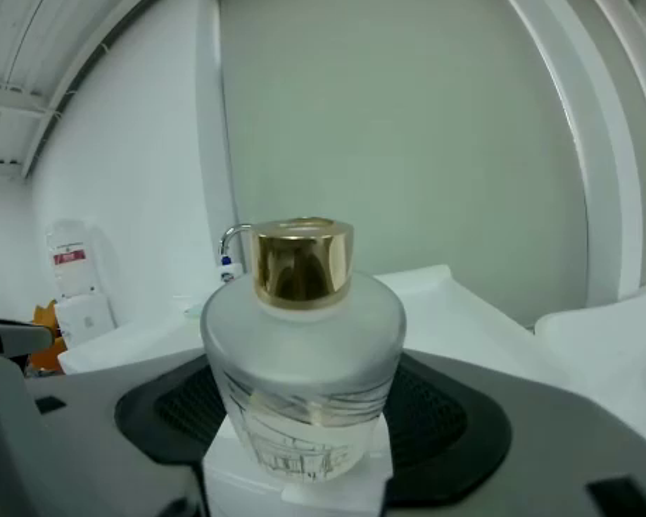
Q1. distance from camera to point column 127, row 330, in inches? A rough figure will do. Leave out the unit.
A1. 21

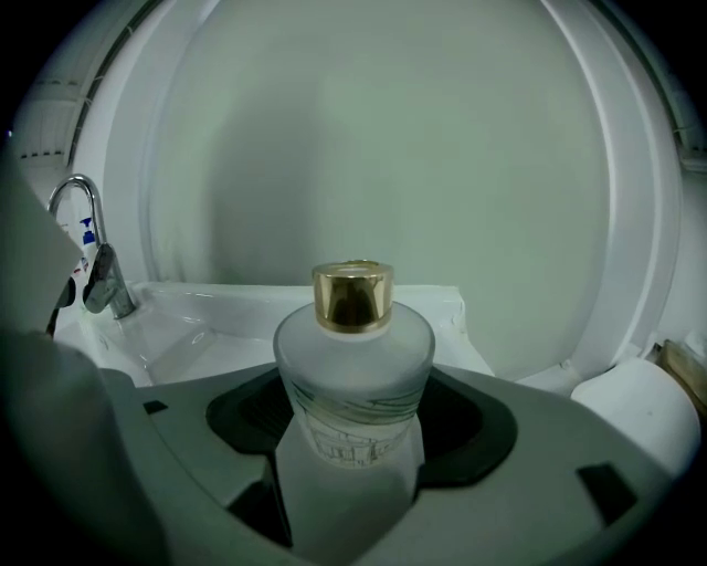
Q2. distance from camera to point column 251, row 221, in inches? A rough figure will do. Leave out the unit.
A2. 11

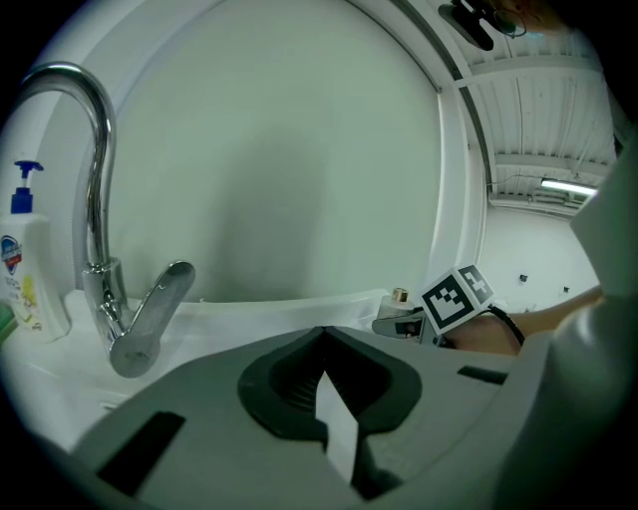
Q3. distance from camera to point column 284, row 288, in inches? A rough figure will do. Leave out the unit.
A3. 15

